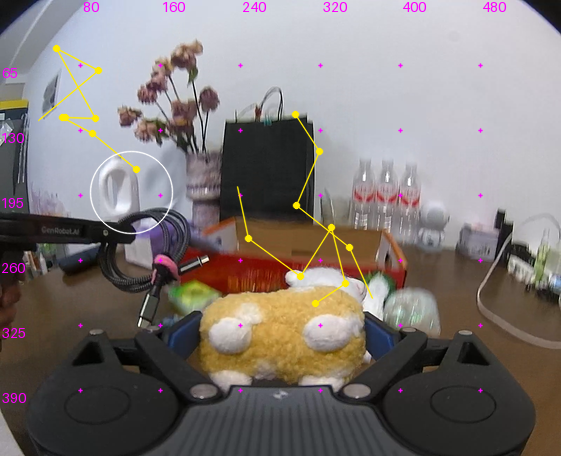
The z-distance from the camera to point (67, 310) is thirty centimetres.
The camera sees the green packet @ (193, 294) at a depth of thirty-four centimetres.
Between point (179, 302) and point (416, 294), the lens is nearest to point (416, 294).
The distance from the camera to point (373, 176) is sixty-six centimetres.
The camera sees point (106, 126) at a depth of ninety-seven centimetres.
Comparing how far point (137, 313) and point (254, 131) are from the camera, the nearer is point (137, 313).
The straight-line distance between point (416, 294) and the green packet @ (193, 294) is twenty-eight centimetres.
